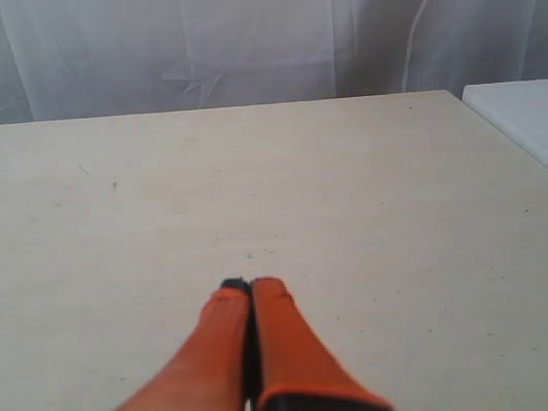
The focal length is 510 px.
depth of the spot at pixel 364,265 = 41.3 cm.
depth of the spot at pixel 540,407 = 31.0 cm.
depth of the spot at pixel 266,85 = 78.2 cm.
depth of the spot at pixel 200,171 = 54.2 cm.
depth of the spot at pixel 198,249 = 43.4 cm.
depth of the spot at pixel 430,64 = 79.3 cm.
